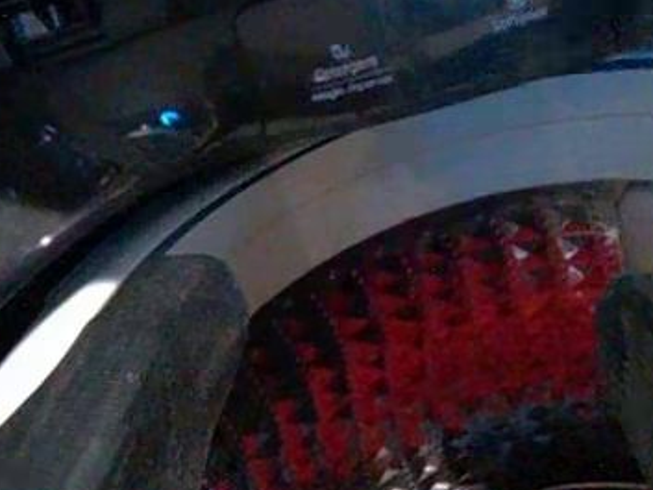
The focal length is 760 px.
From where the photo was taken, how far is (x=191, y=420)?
3.21 inches

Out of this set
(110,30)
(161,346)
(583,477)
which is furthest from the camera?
(583,477)

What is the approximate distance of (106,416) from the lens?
6.6 cm

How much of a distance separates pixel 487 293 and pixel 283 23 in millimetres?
285

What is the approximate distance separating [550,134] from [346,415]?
294 mm

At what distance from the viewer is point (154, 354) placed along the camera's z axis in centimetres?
7.2

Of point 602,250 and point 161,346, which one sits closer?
point 161,346

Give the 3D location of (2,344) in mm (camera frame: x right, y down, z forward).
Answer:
(-154, 48, 365)

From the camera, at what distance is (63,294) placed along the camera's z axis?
39.6 centimetres

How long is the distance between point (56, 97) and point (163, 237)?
0.304 ft

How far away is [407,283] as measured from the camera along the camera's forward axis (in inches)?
21.81

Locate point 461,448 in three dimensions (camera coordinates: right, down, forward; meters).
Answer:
(0.119, 0.181, 0.661)

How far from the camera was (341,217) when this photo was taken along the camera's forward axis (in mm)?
470

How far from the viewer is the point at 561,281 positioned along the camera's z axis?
56.9cm

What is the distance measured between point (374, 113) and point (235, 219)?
10.3 cm

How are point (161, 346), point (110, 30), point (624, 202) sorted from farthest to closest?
point (624, 202), point (110, 30), point (161, 346)

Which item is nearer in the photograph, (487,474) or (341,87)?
(341,87)

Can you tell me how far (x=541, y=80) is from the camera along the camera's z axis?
418 mm

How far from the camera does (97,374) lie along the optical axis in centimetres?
7.0

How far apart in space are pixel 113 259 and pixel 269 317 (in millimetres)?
128

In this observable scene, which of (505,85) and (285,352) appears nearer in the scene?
(505,85)

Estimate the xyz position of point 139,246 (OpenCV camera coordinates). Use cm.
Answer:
(-10.2, 0.2, 41.5)

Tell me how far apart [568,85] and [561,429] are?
1.110 feet
